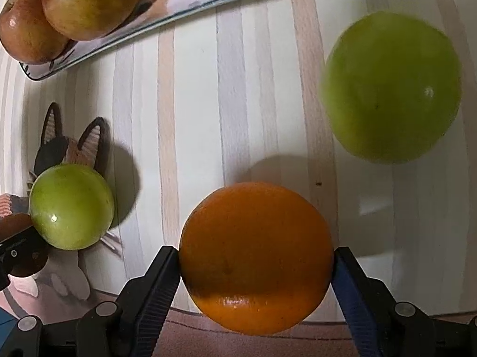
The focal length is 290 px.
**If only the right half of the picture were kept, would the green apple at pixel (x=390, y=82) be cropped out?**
No.

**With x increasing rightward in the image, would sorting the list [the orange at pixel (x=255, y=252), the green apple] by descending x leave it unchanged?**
No.

